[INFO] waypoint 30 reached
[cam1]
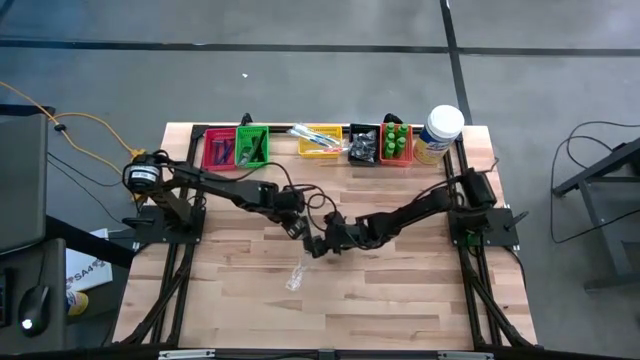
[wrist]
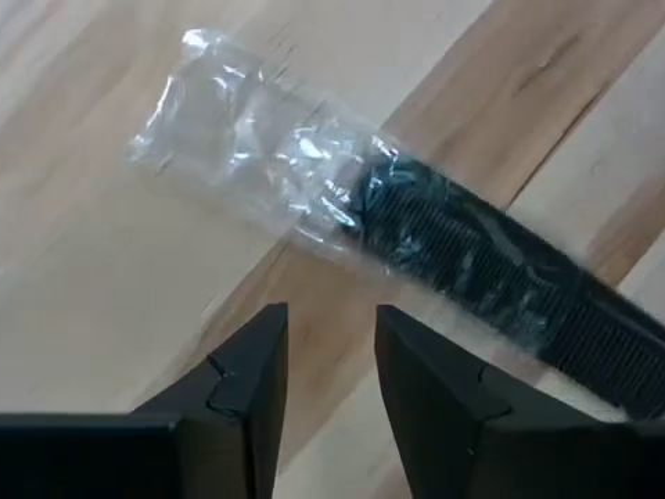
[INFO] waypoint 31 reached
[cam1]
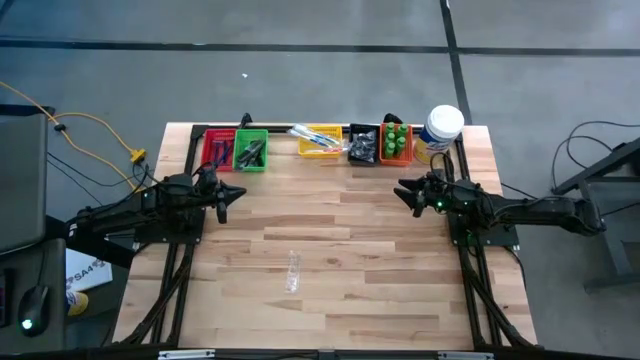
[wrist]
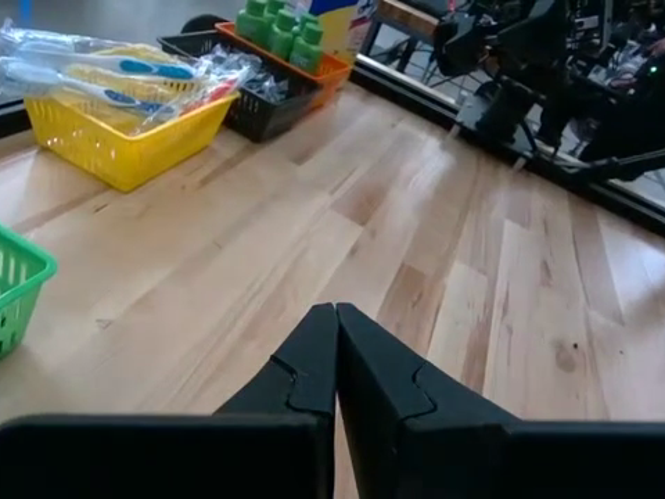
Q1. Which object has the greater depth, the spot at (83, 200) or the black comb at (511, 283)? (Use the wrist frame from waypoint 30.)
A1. the black comb at (511, 283)

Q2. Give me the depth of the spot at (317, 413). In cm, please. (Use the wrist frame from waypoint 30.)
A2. about 12.5 centimeters

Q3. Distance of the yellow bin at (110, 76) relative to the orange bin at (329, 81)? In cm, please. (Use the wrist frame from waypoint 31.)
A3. about 28.8 centimeters

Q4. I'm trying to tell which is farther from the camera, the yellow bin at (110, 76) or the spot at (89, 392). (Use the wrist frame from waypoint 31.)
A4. the yellow bin at (110, 76)

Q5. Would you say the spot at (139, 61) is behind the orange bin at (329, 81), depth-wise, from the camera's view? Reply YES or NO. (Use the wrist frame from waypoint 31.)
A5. NO

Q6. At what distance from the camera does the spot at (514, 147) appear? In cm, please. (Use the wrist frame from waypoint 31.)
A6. about 71.2 centimeters

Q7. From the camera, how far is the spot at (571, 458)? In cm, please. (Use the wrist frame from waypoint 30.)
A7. about 4.4 centimeters

